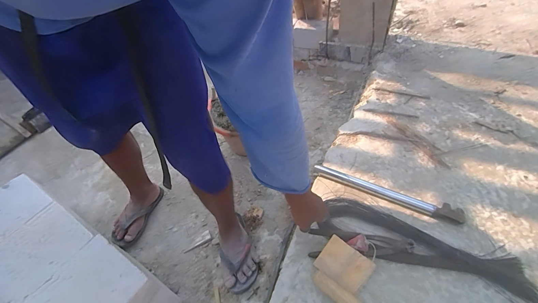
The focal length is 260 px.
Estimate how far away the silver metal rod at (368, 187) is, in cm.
69.2
